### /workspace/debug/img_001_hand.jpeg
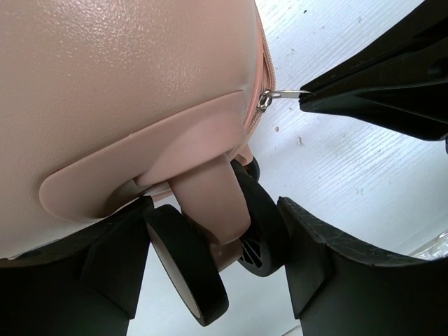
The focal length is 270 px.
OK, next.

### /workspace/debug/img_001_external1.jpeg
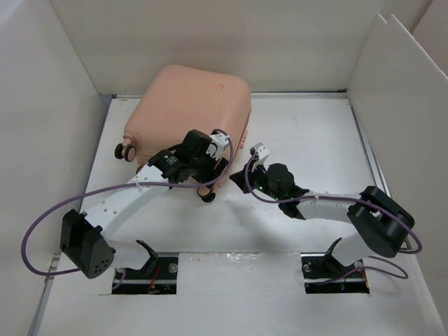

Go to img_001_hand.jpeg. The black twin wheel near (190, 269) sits ten centimetres from the camera.
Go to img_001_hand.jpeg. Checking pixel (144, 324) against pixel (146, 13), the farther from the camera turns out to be pixel (144, 324).
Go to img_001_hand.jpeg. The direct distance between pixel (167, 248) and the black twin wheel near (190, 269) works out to one centimetre.
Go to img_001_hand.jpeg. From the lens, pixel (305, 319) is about ten centimetres away.
